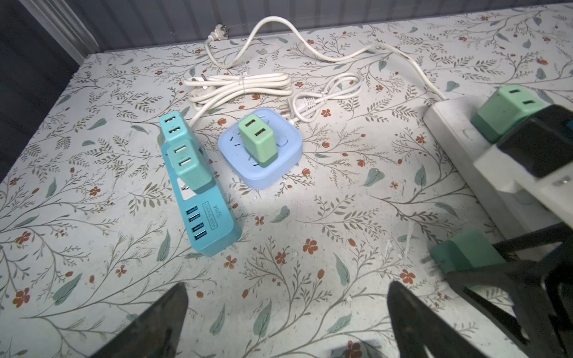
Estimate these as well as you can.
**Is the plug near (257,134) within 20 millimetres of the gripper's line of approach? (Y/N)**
N.

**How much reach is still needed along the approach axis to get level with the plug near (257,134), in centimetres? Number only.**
15.4

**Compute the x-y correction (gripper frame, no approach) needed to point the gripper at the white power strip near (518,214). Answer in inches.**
right 9.4, down 1.4

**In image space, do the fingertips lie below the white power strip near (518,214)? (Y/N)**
Y.

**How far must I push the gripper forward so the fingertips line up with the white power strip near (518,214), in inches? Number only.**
4.1

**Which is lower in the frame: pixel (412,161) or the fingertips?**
The fingertips.

